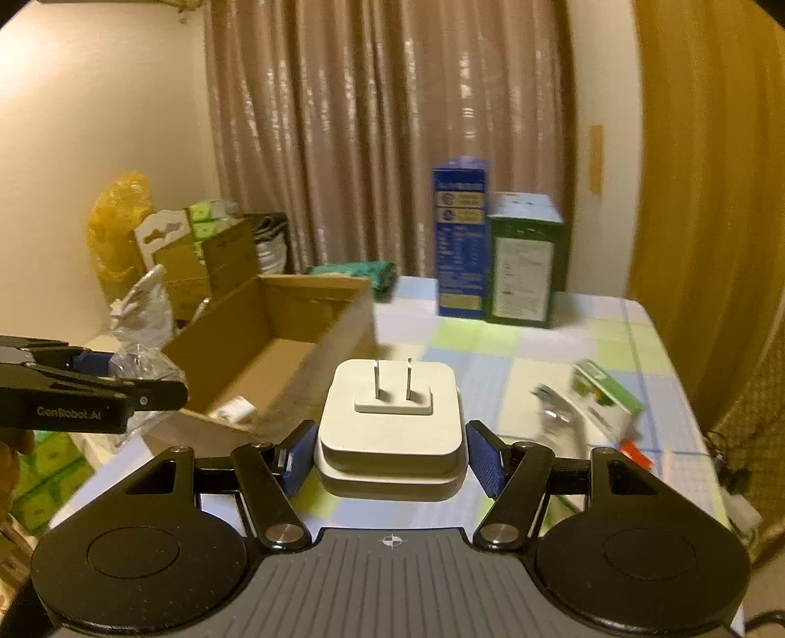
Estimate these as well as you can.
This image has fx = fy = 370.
**Width across the white charger, please. (in millimetres) Tell me briefly.**
I'd put it at 49 millimetres.

